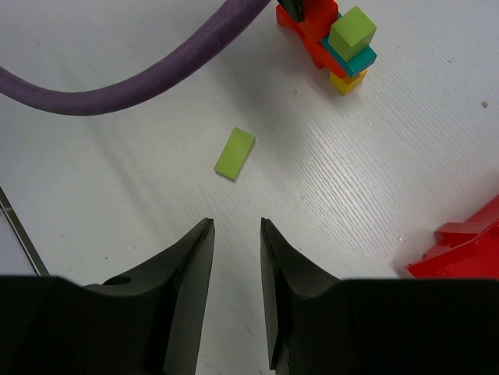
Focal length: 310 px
From one end to the other, the lime green block seen at (236, 150) is roughly 5.0 cm.
From the image, the width of the lime green block seen at (236, 150) is estimated at 2.5 cm.
